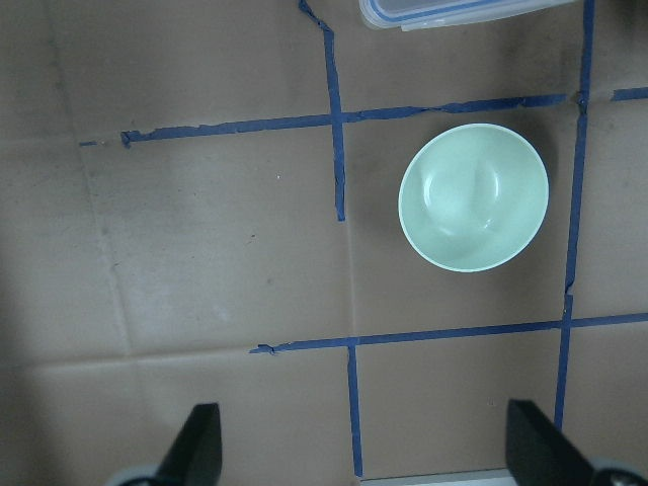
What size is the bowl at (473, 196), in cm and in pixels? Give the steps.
Actual size ≈ 13.4 cm
Edges: (418, 252), (528, 143)
Apparent size = √((528 − 418)² + (252 − 143)²) = 155 px
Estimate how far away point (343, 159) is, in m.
0.458
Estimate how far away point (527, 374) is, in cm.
53.0
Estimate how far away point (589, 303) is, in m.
0.506
